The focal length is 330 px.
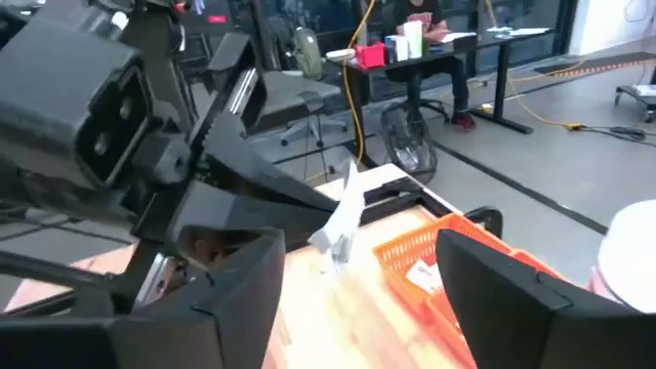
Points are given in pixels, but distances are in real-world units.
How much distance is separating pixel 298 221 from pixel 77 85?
0.099 metres

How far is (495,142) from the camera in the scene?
2684 mm

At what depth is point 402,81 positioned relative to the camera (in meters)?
2.483

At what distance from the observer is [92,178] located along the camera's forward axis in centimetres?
12.4

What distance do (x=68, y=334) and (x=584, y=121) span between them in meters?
3.520

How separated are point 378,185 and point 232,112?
54.3cm

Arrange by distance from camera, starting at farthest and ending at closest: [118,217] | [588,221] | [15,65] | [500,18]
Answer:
[500,18]
[588,221]
[118,217]
[15,65]

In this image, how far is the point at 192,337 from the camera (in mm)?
48

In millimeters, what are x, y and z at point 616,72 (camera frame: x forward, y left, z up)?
(3790, -3266, 1283)

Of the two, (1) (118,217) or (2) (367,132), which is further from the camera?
(2) (367,132)

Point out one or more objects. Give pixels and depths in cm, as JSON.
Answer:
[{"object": "packet", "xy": [343, 220], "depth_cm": 13.1}]

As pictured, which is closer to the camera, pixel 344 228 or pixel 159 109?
pixel 344 228

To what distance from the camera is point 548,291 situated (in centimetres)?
6.4

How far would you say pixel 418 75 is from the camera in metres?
2.432

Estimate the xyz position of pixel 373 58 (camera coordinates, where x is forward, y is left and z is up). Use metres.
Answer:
(2.184, -0.261, 0.821)

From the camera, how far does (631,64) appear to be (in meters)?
3.837

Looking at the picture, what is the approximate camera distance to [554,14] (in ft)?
13.638

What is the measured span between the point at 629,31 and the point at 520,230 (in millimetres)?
4190
